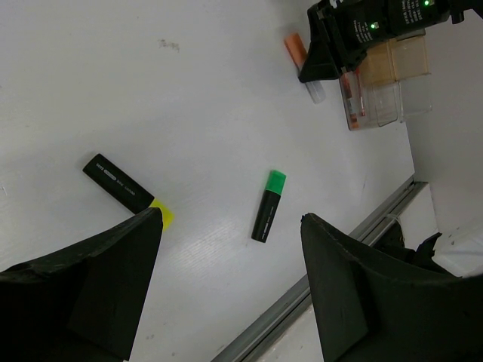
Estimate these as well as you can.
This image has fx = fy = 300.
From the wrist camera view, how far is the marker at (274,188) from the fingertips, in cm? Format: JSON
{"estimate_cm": 28.4}
